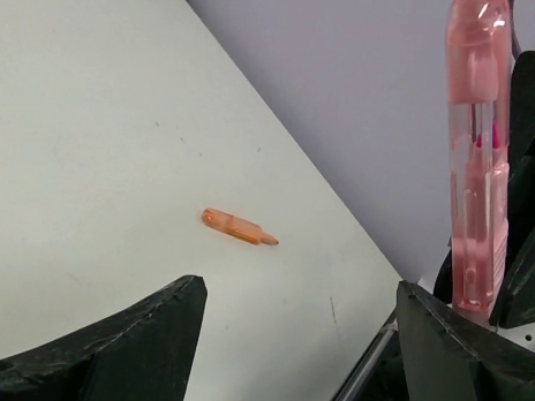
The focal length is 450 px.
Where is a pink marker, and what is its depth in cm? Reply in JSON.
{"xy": [479, 28], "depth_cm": 9.1}
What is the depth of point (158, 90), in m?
0.616
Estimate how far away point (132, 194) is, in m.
0.480
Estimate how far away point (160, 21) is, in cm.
72.3
